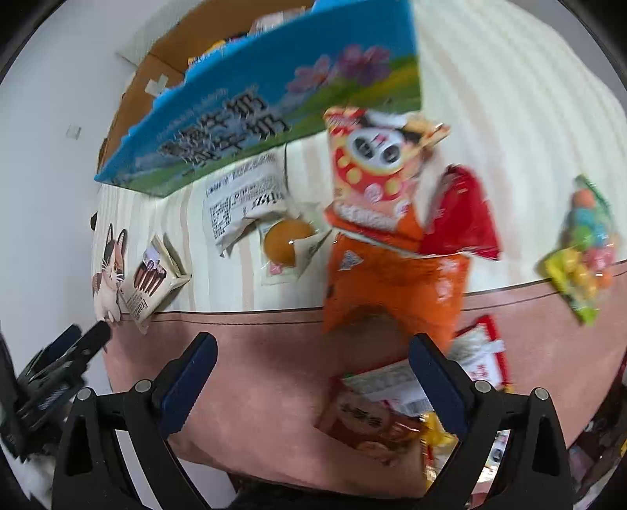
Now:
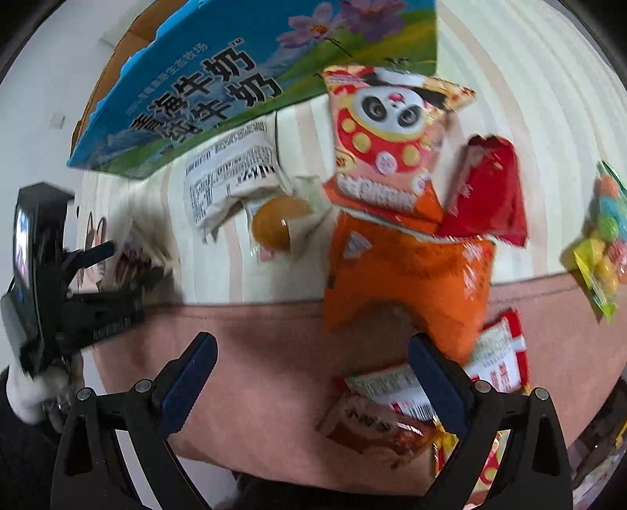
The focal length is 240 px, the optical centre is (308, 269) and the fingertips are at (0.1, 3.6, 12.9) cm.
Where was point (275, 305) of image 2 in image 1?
[280, 312]
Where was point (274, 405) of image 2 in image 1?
[275, 403]
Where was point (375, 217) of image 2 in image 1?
[365, 237]
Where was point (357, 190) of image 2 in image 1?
[350, 215]
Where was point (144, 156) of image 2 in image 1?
[167, 176]
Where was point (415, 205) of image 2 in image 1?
[397, 227]
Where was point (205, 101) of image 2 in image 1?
[225, 134]
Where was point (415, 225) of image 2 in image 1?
[398, 243]
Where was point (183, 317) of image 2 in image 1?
[197, 323]
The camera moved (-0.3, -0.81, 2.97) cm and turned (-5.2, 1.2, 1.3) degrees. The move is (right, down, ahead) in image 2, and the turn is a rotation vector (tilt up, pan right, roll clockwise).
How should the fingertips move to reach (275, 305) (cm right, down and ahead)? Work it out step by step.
Same point in image 1: (280, 312)
Lens distortion: small
With the camera's turn undone = (280, 312) rotated by (5.2, -1.2, -1.3) degrees = (276, 291)
Parallax in y = 291 - 305 = -14 px
Pixels from centre = 291 - 269 = 22 px
Depth = (focal length * move down - pixels from centre * move ahead) / parallax = (240 * (-0.81) - 22 * 2.97) / (-14) = (-194.4 - 65.34) / (-14) = -259.74 / (-14) = 18.6 cm
Right of the camera = (x - centre x) * depth / focal length = (275 - 308) * 18.6 / 240 = -2.6 cm
Down from the camera = (y - centre y) * depth / focal length = (305 - 269) * 18.6 / 240 = 2.8 cm
From the fingertips = (right, down, depth) - fingertips = (-2.6, 2.8, 18.6) - (0.1, 3.6, 12.9) = (-2.7, -0.8, 5.7) cm
Between the fingers? no
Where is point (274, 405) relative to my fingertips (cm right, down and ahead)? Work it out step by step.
Same point in image 1: (275, 403)
Lens distortion: noticeable, but triangulation still works here
With the camera's turn undone = (275, 403) rotated by (5.2, -1.2, -1.3) degrees = (274, 377)
Parallax in y = 377 - 405 = -28 px
Pixels from centre = 377 - 269 = 108 px
Depth = (focal length * move down - pixels from centre * move ahead) / parallax = (240 * (-0.81) - 108 * 2.97) / (-28) = (-194.4 - 320.76) / (-28) = -515.16 / (-28) = 18.4 cm
Right of the camera: about -3.0 cm
Down from the camera: about 11.9 cm
From the fingertips = (right, down, depth) - fingertips = (-3.0, 11.9, 18.4) - (0.1, 3.6, 12.9) = (-3.1, 8.3, 5.5) cm
Between the fingers? no
